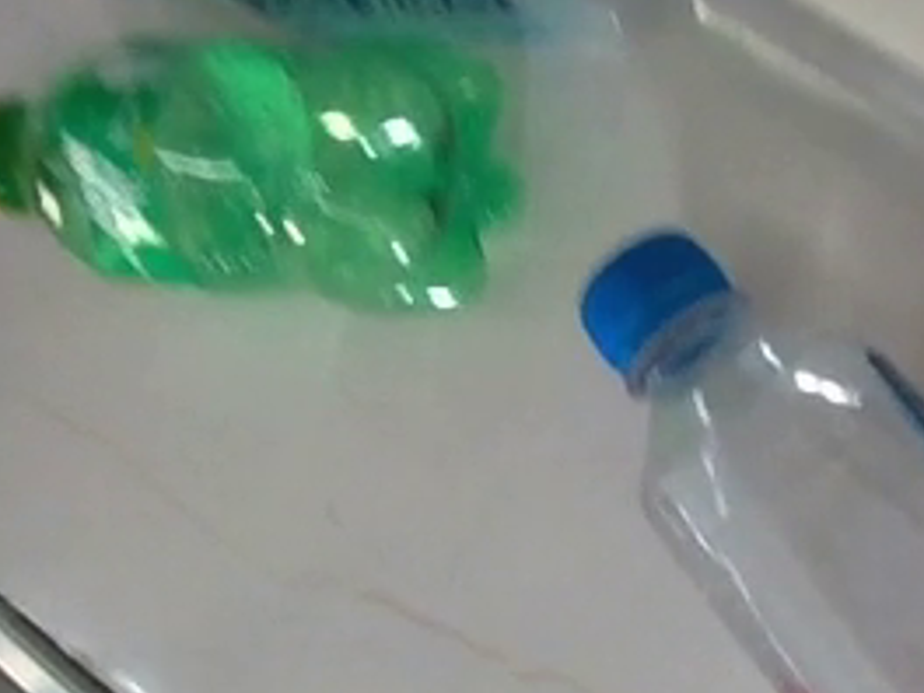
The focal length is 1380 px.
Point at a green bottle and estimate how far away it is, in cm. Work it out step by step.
Location: (253, 162)
Edge pixels: (219, 292), (248, 38)
Span in the image = √((248 − 219)² + (292 − 38)²) = 256 px
Real span ≈ 5.9 cm
Depth = focal length × real span / span in the image = 1380 × 5.9 / 256 = 31.8 cm
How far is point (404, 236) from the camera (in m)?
0.30
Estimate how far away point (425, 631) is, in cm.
33.7
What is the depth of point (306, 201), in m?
0.31
